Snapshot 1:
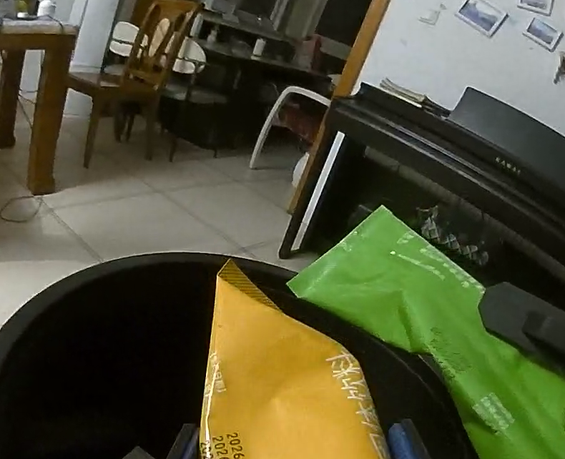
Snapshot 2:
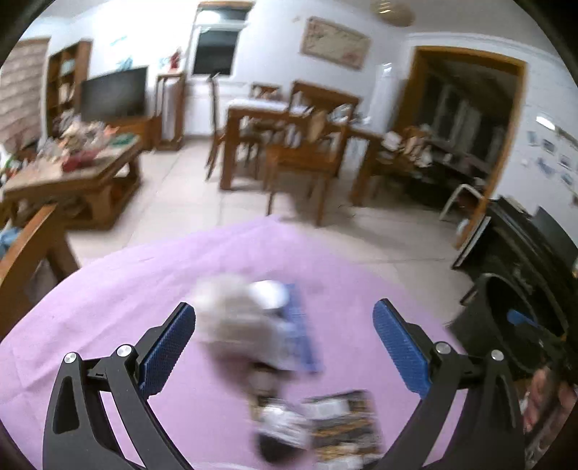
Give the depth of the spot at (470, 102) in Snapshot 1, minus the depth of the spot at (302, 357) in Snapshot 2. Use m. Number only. 1.43
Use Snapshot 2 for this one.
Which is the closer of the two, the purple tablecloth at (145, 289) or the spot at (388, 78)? purple tablecloth at (145, 289)
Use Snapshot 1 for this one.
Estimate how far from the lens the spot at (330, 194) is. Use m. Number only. 2.07
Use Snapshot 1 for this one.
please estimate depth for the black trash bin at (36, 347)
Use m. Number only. 0.21
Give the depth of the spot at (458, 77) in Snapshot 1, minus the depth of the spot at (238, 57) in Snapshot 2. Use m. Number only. -0.51
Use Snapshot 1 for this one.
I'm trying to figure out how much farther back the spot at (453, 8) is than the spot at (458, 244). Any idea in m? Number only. 0.55
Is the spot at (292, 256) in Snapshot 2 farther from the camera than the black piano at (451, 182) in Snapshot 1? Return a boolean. False
